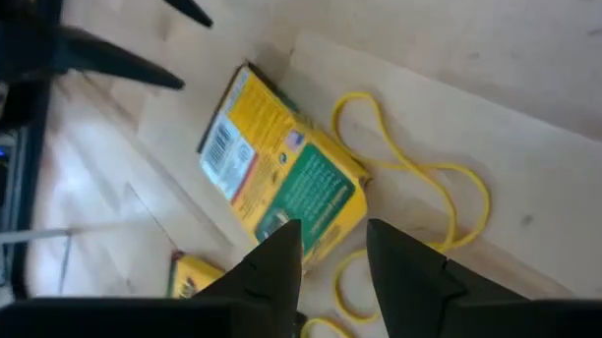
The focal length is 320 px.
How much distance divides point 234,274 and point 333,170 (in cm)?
8.0

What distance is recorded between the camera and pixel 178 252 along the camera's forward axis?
242 millimetres

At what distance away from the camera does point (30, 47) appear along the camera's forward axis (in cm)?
14.6

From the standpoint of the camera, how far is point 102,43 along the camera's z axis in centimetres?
16.6

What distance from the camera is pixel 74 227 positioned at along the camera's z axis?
0.397m

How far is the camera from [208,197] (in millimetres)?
220

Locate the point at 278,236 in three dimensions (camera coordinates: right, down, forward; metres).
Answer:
(-0.006, 0.019, 0.089)

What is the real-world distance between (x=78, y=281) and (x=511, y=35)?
476 millimetres

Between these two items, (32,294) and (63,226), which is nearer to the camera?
(63,226)

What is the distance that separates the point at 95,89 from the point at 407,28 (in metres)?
0.356

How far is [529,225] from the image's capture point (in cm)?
10.4

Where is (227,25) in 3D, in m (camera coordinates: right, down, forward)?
(-0.048, -0.094, 0.210)

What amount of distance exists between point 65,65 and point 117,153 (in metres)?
0.180

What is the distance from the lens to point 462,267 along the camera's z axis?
0.230 feet

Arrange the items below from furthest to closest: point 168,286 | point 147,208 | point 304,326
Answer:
point 147,208, point 168,286, point 304,326

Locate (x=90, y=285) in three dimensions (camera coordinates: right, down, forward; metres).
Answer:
(-0.239, 0.132, 0.360)

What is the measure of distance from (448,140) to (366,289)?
0.073 meters

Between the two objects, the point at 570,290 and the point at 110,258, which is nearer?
the point at 570,290

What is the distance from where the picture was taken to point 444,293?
0.060 metres

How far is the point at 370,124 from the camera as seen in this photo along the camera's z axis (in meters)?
0.143

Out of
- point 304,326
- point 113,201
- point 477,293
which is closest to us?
point 477,293

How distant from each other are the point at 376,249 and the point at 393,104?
0.224 feet

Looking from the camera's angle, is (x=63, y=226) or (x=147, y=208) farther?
(x=63, y=226)
